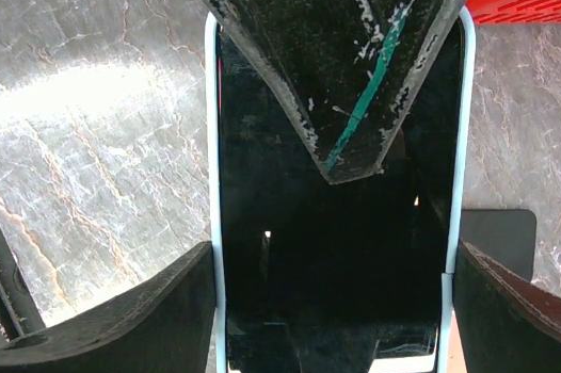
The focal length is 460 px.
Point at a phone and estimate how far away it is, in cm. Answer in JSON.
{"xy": [333, 253], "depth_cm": 13.7}
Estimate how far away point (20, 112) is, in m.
0.295
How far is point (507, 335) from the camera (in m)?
0.098
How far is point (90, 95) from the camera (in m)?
0.304
